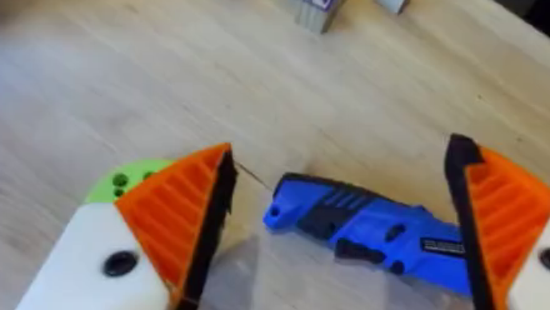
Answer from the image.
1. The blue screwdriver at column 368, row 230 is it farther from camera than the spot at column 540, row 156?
no
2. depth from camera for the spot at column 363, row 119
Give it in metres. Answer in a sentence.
The estimated depth of the spot at column 363, row 119 from the camera is 0.383 m.
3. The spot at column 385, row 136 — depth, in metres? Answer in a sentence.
Along the camera's viewing axis, the spot at column 385, row 136 is 0.379 m out.
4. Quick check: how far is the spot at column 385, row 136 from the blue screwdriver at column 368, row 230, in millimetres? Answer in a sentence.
The spot at column 385, row 136 and the blue screwdriver at column 368, row 230 are 105 mm apart.
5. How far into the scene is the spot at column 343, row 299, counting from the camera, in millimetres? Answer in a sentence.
Looking through the camera, the spot at column 343, row 299 is about 321 mm away.
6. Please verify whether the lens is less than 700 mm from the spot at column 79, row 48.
yes
